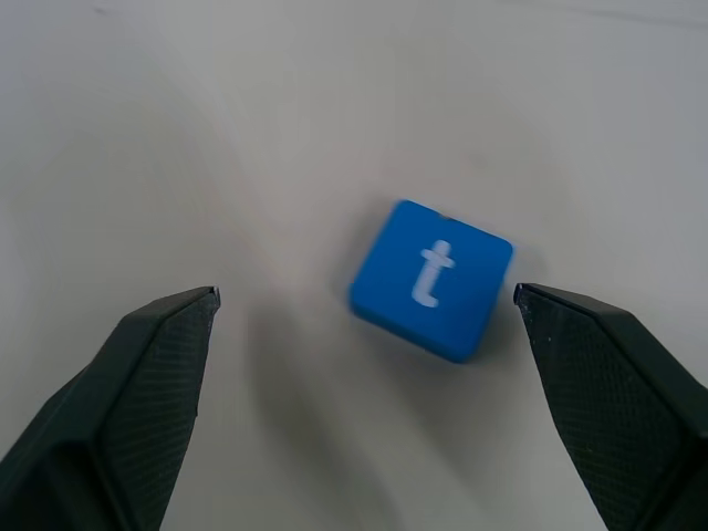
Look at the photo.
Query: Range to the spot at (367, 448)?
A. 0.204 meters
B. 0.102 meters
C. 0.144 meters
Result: B. 0.102 meters
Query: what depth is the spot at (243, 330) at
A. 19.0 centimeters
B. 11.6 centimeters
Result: B. 11.6 centimeters
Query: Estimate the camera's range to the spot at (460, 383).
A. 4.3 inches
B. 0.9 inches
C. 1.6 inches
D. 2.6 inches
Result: A. 4.3 inches
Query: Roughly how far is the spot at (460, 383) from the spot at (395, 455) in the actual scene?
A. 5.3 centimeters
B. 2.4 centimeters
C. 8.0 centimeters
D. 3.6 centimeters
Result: B. 2.4 centimeters
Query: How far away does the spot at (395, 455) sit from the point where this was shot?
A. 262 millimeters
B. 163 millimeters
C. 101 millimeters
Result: C. 101 millimeters
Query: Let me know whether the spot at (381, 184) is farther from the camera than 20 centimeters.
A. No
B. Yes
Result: A. No
